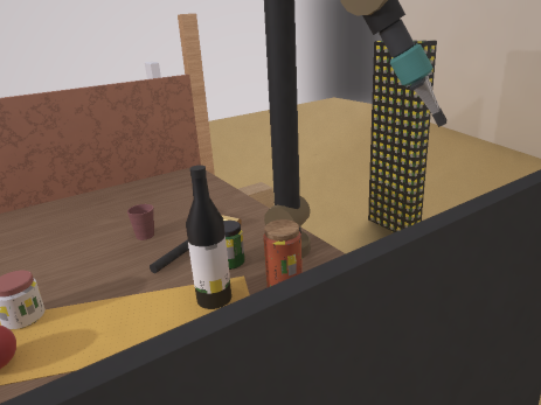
whether the cup near x=141, y=221 is farther from the viewer than the spot at pixel x=199, y=278
Answer yes or no.
Yes
I'd like to know the distance between the bottle near x=207, y=245 and the jar near x=282, y=251. Give it in inches. Digits only.
6.0
Along the viewing direction, how far away is the jar near x=282, y=251 in inches? Digits only.
33.9
When you look at this photo, can you tell me which of the two, the spot at pixel x=194, y=297 or the spot at pixel x=70, y=218, is positioned farther away from the camera that took it?
spot at pixel x=70, y=218
How far back from the lens is the bottle near x=207, y=245 in inches? Digits only.
32.4
Now determine: the spot at pixel x=269, y=278 or the spot at pixel x=1, y=266, which is farther from the camera?
spot at pixel x=1, y=266
For this image, determine the depth of the spot at pixel x=14, y=344. Give it in inches. Digits only.
30.0
The spot at pixel x=194, y=297 is how far from the cup near x=141, y=221 in inches? Digits only.
13.0
